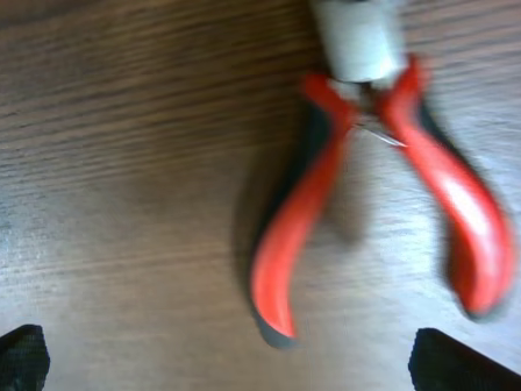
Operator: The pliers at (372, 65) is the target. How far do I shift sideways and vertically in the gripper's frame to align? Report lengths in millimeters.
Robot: 29 millimeters right, 66 millimeters up.
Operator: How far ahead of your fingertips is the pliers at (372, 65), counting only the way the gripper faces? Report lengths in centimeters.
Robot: 0.8 centimeters.
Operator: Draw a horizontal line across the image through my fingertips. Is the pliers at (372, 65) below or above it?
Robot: Above.
